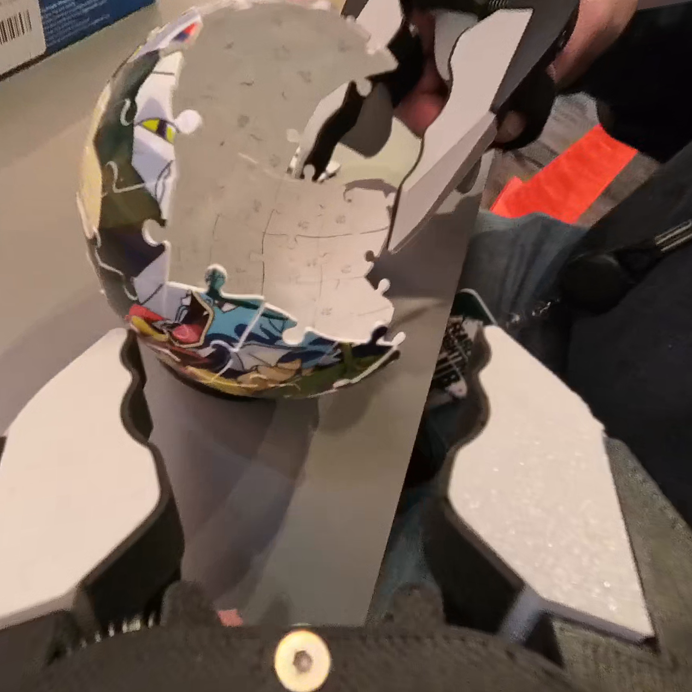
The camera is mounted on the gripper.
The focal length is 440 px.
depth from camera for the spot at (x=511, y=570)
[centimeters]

6.3 cm

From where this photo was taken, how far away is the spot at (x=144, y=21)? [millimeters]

291 mm

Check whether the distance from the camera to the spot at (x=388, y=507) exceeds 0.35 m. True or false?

False

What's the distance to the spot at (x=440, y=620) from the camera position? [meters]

0.056 m

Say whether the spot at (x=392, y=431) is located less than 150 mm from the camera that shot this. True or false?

False

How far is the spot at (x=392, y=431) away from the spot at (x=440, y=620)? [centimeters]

16.9 cm

